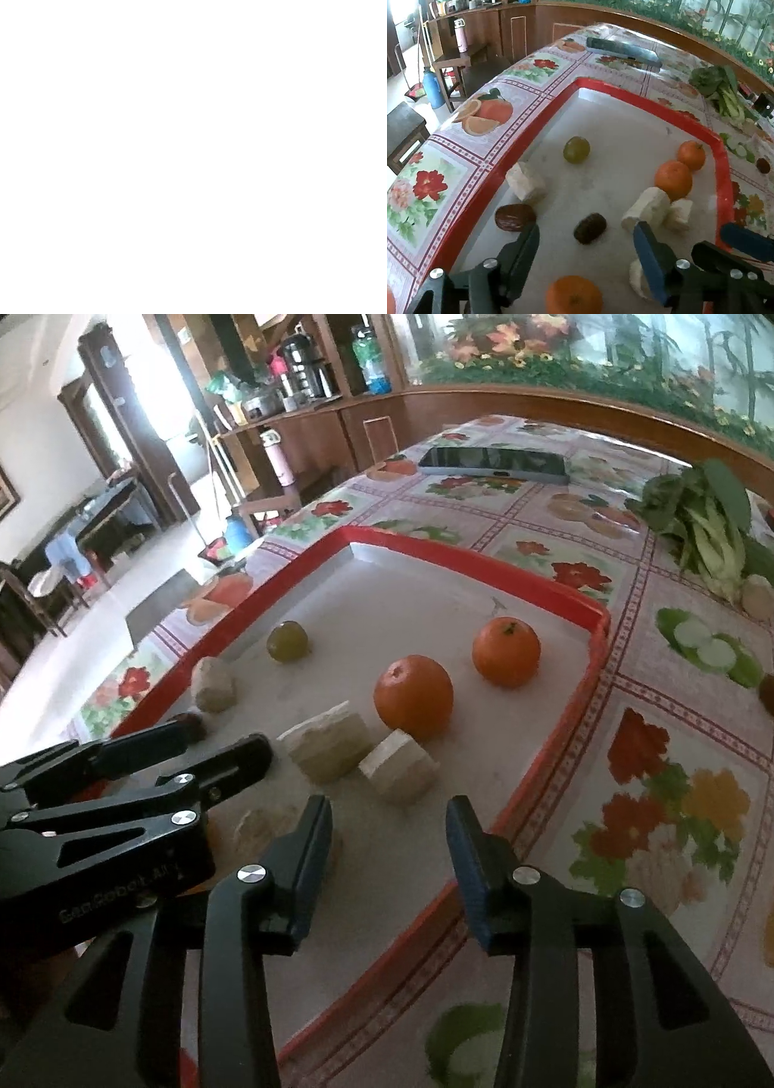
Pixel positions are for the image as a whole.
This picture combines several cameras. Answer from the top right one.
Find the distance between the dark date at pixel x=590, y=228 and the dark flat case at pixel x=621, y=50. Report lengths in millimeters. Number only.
366
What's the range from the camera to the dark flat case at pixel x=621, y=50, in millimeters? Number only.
360
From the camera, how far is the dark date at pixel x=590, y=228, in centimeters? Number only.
13.3
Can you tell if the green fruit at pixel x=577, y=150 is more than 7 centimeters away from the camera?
yep
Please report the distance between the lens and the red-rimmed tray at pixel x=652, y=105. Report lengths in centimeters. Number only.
21.8
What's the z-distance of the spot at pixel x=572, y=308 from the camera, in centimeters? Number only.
8.4
